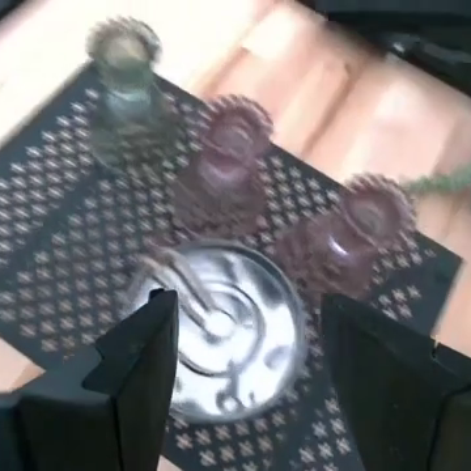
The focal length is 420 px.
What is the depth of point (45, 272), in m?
0.266
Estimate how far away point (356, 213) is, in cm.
21.8
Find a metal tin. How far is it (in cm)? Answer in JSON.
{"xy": [241, 355], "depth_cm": 17.7}
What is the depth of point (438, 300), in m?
0.281
